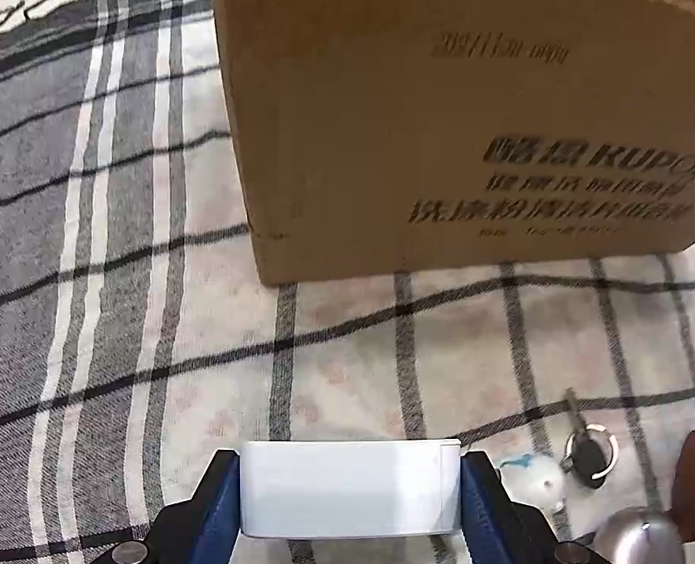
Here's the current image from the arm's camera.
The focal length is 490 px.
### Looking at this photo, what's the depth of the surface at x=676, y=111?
11.2cm

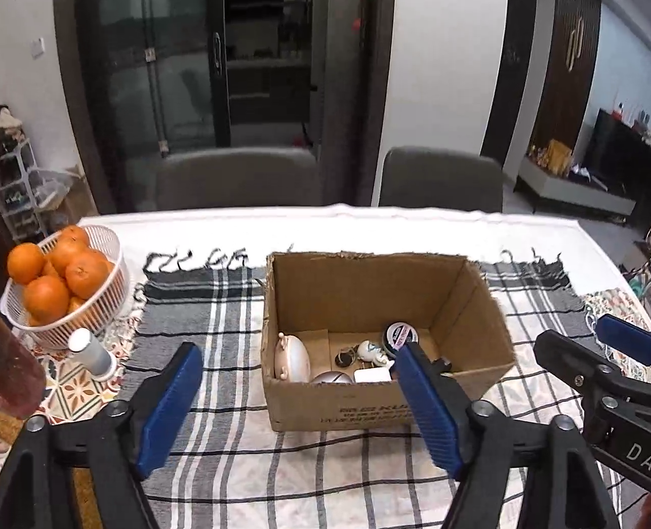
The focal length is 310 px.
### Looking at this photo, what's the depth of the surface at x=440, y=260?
34.4cm

